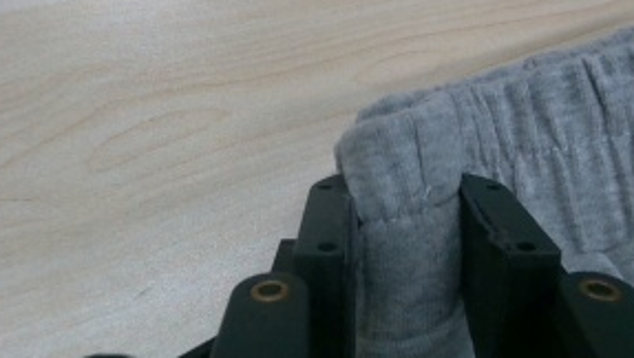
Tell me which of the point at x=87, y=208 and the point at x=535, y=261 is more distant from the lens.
the point at x=87, y=208
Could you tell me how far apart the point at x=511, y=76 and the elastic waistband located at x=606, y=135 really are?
approx. 33 mm
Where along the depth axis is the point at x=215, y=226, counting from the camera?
approx. 125 mm
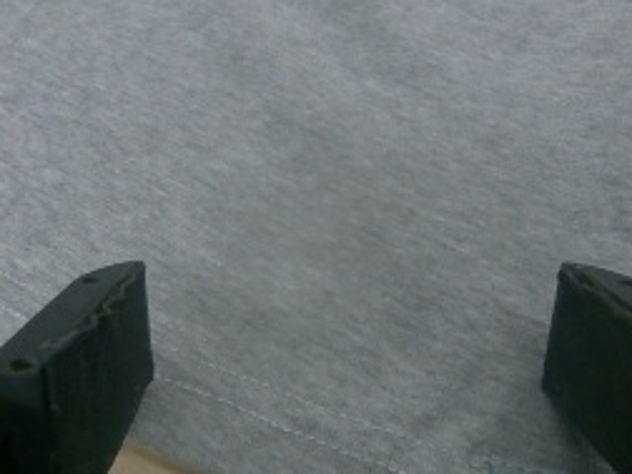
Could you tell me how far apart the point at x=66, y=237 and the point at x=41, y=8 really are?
approx. 84 mm
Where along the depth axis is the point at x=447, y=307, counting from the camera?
approx. 121 mm
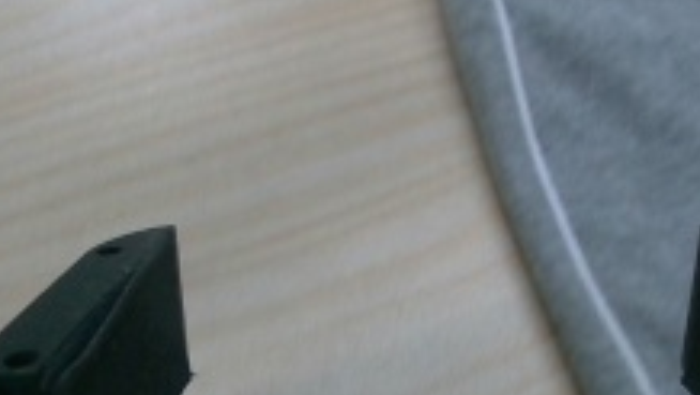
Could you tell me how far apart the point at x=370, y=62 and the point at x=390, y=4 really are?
approx. 21 mm
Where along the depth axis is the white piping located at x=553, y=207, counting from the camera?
approx. 157 mm
